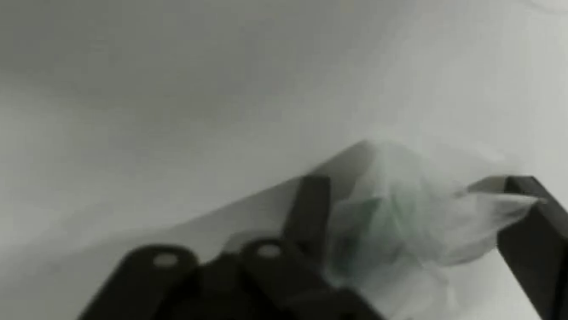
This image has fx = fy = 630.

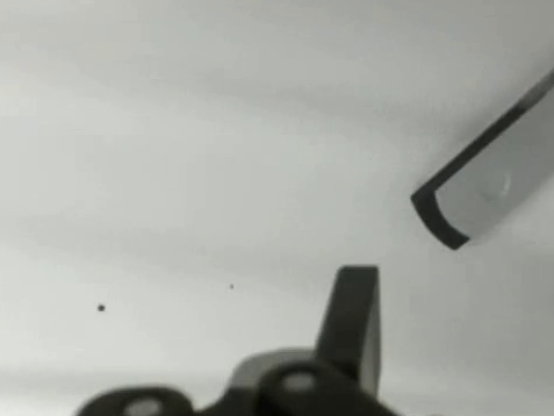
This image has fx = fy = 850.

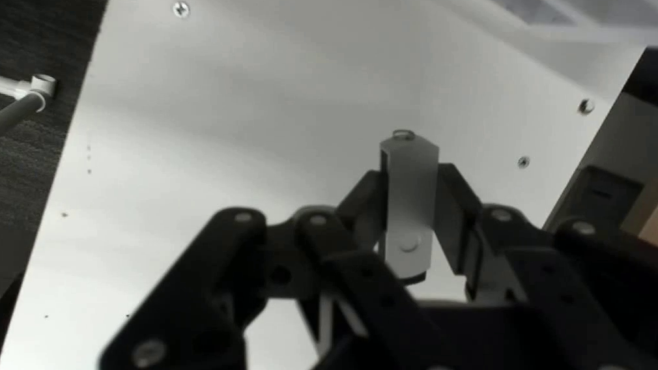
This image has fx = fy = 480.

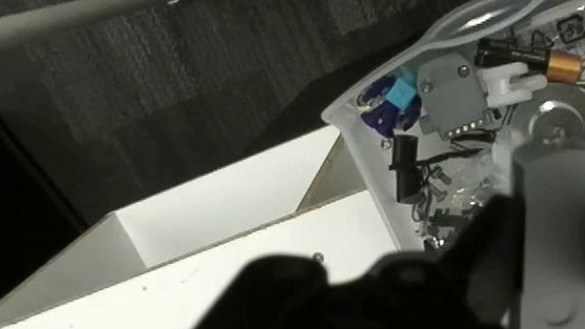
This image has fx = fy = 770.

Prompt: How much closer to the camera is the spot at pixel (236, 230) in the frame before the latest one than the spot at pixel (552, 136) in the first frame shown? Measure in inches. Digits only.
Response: 1.7

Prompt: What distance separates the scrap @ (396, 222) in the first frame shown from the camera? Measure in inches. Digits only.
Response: 6.3

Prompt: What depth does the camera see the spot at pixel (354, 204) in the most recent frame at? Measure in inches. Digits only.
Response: 20.1

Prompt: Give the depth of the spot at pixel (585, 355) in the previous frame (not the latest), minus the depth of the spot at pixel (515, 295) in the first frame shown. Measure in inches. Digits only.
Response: -4.1

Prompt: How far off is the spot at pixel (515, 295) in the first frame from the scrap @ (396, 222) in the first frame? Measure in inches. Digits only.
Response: 1.9

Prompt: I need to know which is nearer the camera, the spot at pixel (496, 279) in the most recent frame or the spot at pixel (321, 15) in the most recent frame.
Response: spot at pixel (496, 279) in the most recent frame

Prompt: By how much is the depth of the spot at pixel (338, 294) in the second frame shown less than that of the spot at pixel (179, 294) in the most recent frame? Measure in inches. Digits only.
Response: 16.4

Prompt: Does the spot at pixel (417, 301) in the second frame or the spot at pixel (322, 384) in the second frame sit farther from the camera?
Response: spot at pixel (417, 301) in the second frame

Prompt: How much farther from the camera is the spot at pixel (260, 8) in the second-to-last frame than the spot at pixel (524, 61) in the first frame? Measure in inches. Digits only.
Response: 3.6

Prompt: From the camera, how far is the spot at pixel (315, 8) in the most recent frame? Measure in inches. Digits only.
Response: 50.1

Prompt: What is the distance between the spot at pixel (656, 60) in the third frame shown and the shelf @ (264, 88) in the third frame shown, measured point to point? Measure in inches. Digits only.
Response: 38.6

